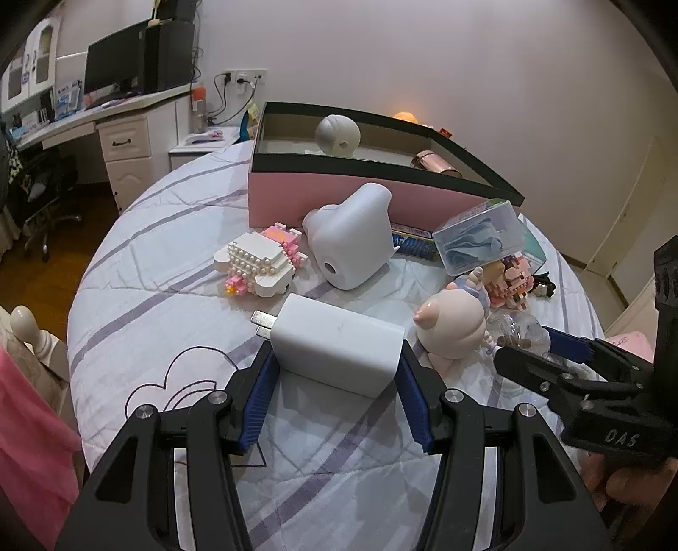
Prompt: Need depth of the surface at x=281, y=243 from the camera.
Response: 6.1 in

Prompt: Say the depth of the surface at x=336, y=138.
Response: 8.4 in

Prompt: Find the distance between the surface at x=443, y=199 and the camera.
Response: 8.2 in

